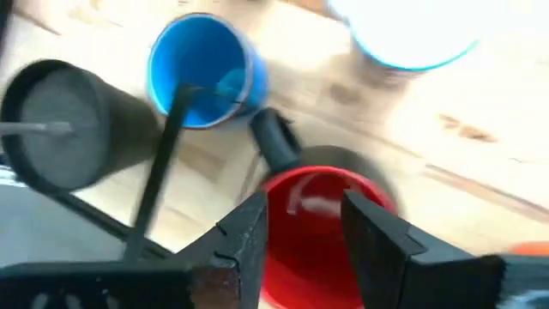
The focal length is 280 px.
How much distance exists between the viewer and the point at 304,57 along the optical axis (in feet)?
0.96

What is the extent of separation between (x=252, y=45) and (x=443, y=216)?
265mm

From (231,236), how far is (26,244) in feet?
1.58

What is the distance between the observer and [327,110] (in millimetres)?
292

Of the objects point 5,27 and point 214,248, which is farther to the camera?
point 5,27

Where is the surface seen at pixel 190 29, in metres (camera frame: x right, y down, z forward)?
(-0.070, -0.099, 0.218)

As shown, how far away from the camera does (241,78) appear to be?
0.30 metres

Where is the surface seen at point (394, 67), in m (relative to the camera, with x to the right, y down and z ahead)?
(0.073, -0.056, 0.179)

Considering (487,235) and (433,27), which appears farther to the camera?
(487,235)

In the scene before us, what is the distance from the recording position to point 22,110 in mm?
266

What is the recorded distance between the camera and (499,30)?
10.01 inches

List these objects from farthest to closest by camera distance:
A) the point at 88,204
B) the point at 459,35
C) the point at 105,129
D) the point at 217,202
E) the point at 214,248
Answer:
the point at 88,204 → the point at 217,202 → the point at 105,129 → the point at 459,35 → the point at 214,248

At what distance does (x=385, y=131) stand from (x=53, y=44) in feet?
1.39

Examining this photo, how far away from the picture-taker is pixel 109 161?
0.822ft

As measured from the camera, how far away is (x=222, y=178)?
1.056 ft

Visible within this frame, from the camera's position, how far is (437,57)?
171 millimetres

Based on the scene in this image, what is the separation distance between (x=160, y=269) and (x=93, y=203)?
0.40 meters
